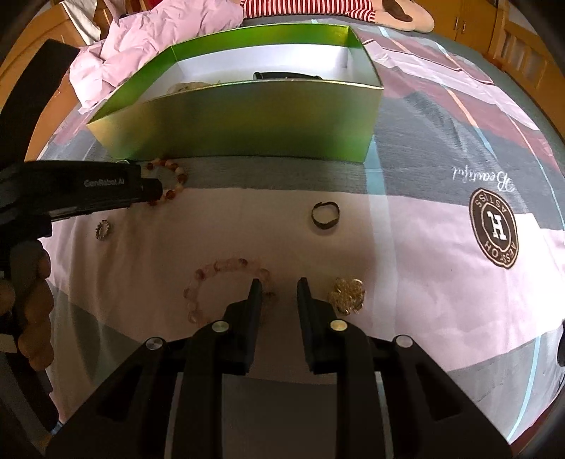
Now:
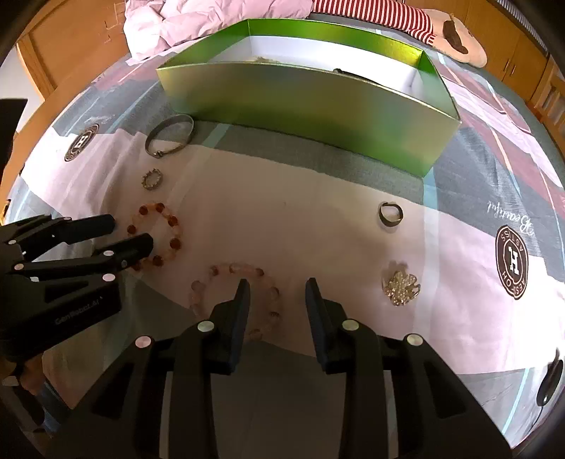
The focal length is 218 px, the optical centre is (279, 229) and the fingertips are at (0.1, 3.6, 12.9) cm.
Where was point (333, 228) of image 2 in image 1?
[263, 244]
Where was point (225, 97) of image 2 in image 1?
[155, 135]
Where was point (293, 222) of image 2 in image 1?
[223, 246]
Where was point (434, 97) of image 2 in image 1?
[362, 72]
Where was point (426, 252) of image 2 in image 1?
[376, 245]
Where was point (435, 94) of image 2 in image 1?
[362, 68]
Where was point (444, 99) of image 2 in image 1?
[368, 70]
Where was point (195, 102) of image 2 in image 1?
[130, 146]
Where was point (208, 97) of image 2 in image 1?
[141, 139]
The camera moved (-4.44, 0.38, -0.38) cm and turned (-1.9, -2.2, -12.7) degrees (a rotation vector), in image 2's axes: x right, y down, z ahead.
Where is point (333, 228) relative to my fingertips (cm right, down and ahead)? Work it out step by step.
Match in image 1: (263, 244)
Lens distortion: small
With the camera's turn undone = (263, 244) rotated by (1.9, 2.2, 12.7) degrees = (269, 234)
Disparity in x = 269 − 333 = -64 px
Pixels from centre = 269 − 279 = -10 px
Depth = (focal length × move right − pixels from centre × move ahead) / disparity = (218 × (-4.44) − (-10) × (-0.38)) / (-64) = (-967.92 − 3.8) / (-64) = -971.72 / (-64) = 15.2 cm
Right of the camera = (x − centre x) × depth / focal length = (333 − 279) × 15.2 / 218 = 3.8 cm
Down from the camera = (y − centre y) × depth / focal length = (228 − 229) × 15.2 / 218 = -0.1 cm
From the fingertips = (right, down, depth) − fingertips = (3.8, -0.1, 15.2) − (0.1, 3.6, 12.9) = (3.7, -3.7, 2.3) cm
Between the fingers? no
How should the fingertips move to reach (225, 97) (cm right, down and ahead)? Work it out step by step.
Match in image 1: (155, 135)
Lens distortion: too large to triangulate
Depth by eye ≈ 16.9 cm
Right of the camera ≈ -5.0 cm
Down from the camera ≈ -12.1 cm
From the fingertips = (right, down, depth) − fingertips = (-5.0, -12.1, 16.9) − (0.1, 3.6, 12.9) = (-5.1, -15.7, 4.0) cm
Between the fingers? no
